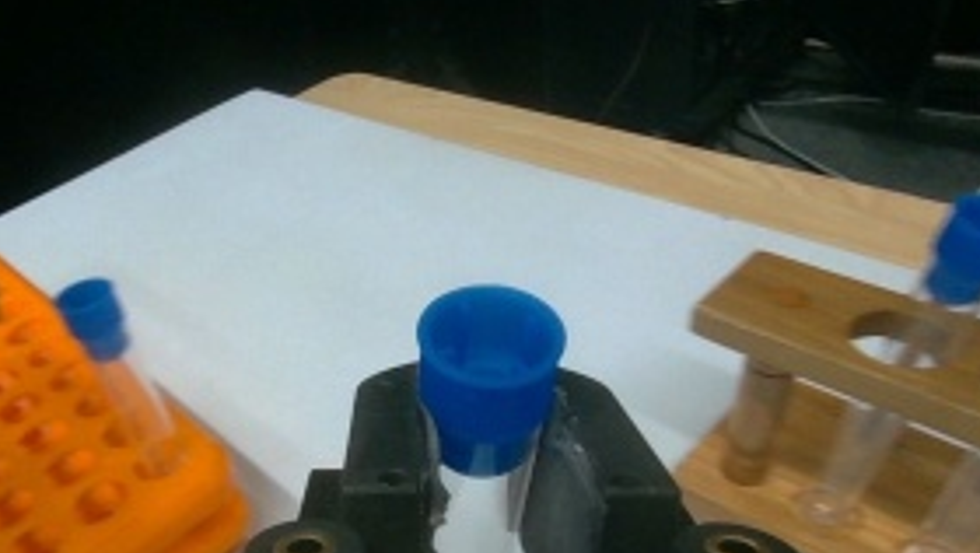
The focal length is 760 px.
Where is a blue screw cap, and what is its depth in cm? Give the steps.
Position in the image: (89, 309)
Edges: (80, 285), (110, 360)
Size in pixels = √((110 − 80)² + (360 − 285)²) = 81 px
True size ≈ 2.2 cm
Depth = focal length × true size ÷ size in pixels = 760 × 2.2 ÷ 81 = 20.6 cm
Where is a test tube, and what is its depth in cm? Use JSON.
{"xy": [491, 337], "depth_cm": 7.9}
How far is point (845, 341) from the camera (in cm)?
18.6
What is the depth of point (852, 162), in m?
1.57
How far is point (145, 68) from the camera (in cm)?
114.4
